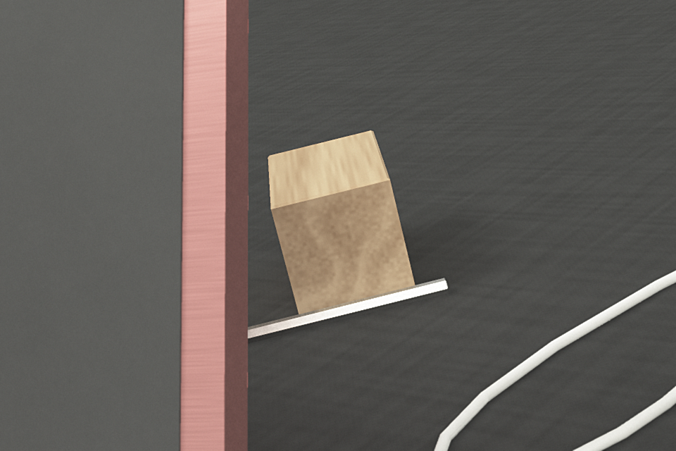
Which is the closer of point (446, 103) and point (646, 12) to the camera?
point (446, 103)

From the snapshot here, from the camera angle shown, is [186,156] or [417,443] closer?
[186,156]

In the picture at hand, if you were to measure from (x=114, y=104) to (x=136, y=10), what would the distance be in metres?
0.018

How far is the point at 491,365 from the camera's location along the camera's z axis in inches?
16.30

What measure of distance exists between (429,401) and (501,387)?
0.021 meters

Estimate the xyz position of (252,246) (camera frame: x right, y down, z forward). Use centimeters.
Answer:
(-3.4, 0.8, 56.7)

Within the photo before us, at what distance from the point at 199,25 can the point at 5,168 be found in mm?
49

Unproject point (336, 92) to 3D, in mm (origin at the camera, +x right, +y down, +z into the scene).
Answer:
(-1, -72, 779)

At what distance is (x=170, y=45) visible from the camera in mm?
267

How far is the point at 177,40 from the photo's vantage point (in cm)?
26.6

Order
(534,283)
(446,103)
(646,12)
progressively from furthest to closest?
(646,12) > (446,103) > (534,283)

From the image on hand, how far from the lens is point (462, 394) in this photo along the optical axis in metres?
0.401

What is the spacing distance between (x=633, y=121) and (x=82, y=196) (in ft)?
1.227

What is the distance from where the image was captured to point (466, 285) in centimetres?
47.5

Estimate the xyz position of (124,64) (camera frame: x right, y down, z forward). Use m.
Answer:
(-0.040, -0.030, 0.271)

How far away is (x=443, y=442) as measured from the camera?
370mm

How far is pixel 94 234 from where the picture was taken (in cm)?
27.0

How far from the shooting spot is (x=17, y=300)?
27.6 cm

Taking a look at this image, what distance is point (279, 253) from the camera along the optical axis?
1.808 feet

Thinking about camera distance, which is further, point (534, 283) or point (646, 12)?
point (646, 12)

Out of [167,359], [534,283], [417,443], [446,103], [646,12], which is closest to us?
[167,359]

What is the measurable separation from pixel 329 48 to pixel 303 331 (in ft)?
1.464

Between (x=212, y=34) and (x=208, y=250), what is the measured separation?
40 millimetres
